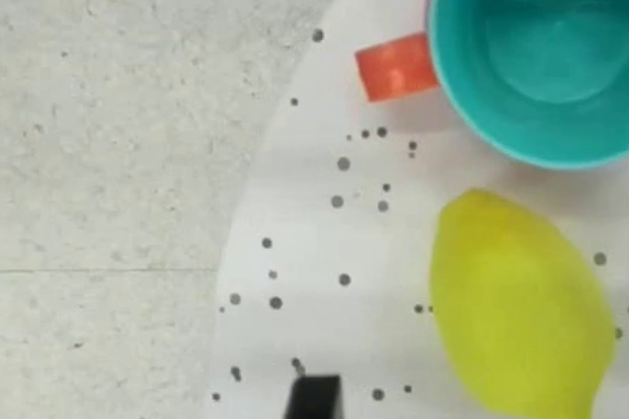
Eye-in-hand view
**Question:** hey, quick one: which side does the teal cup at pixel <567, 25> need to scoot toward to be centred horizontally in the picture?
**Answer:** left

**Question:** For the yellow lemon at pixel <519, 314> to reach the location of the teal cup at pixel <567, 25>, what distances along the camera's left/right, up/down and forward/back are needed?
**Answer:** right 1.2 cm, up 6.7 cm, forward 1.5 cm

**Question:** Would a 8.6 cm gap between the fingers be too small for the yellow lemon at pixel <519, 314>? Reply YES or NO.
**Answer:** NO

